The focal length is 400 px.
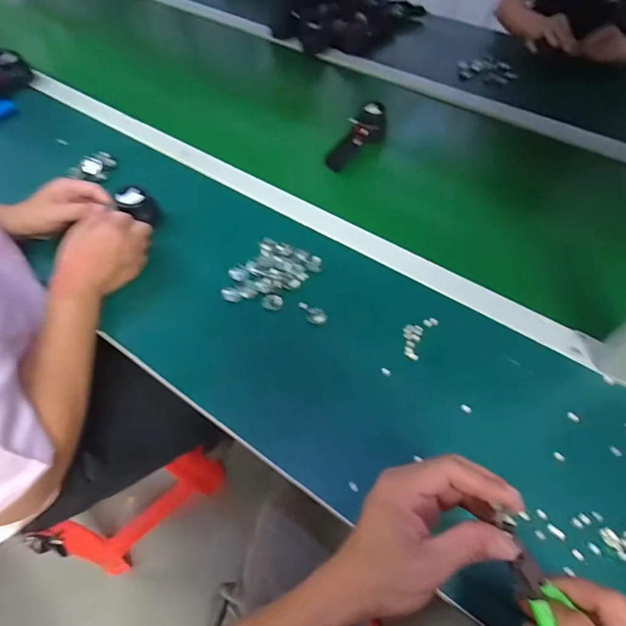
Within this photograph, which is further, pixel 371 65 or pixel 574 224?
pixel 371 65

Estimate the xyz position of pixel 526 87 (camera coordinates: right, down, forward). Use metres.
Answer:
(0.432, -0.457, 0.821)

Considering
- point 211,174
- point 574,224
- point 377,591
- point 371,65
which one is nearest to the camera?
point 377,591

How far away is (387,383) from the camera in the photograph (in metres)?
0.479

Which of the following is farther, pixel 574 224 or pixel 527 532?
pixel 574 224

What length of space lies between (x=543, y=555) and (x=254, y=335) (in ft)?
1.241

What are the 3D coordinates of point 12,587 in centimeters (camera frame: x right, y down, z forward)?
(-68.8, 62.8, 92.7)

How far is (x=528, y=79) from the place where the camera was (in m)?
0.813

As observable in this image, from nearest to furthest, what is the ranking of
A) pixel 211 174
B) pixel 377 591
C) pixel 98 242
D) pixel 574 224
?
pixel 377 591 < pixel 98 242 < pixel 211 174 < pixel 574 224

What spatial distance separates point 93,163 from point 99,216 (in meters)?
0.193

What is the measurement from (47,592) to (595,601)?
3.799 ft

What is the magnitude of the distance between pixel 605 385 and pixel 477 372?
0.464 ft

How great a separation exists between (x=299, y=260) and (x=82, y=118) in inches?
21.05

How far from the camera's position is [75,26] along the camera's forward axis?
53.97 inches

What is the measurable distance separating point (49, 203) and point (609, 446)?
2.418 ft

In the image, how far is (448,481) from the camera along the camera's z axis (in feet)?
0.884

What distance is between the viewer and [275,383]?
52.7 centimetres

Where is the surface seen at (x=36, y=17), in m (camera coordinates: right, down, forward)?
(-0.928, -0.991, 1.357)

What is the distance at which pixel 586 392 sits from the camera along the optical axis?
45.3 centimetres

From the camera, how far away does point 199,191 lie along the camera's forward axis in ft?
2.134

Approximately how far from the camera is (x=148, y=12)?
4.402ft

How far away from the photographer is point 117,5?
133.9 centimetres

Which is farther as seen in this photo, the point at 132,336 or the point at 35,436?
the point at 132,336
